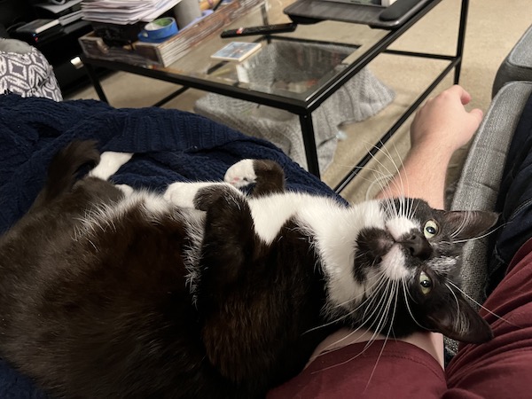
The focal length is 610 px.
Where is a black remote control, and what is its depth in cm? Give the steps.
Location: (259, 30)
Edges: (220, 35), (296, 26)
Size in the image = √((296 − 220)² + (35 − 26)²) = 77 px
True size ≈ 15.5 cm
Distance = focal length × true size ÷ size in the image = 610 × 15.5 ÷ 77 = 122.8 cm
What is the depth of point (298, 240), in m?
0.76
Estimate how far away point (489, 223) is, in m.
0.75
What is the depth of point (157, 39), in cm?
117.8
